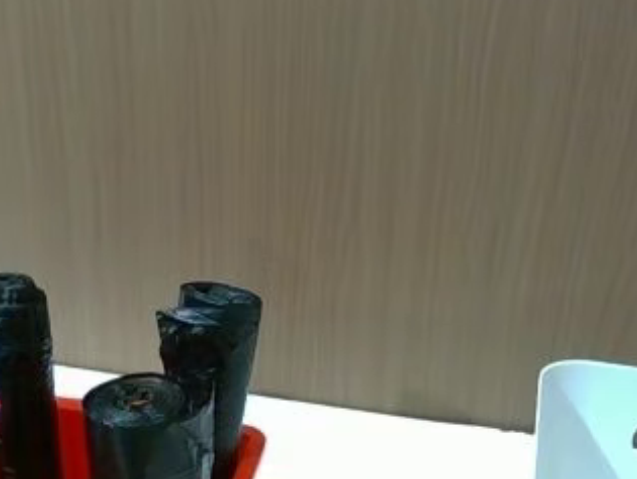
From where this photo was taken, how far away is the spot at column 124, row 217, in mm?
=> approximately 627 mm
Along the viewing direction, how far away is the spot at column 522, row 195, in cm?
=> approximately 58 cm
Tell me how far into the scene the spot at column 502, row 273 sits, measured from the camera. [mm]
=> approximately 595 mm
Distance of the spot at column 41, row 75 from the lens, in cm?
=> approximately 60 cm
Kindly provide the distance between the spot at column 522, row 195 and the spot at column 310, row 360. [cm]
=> approximately 20 cm
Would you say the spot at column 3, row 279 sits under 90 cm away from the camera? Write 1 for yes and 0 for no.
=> 1
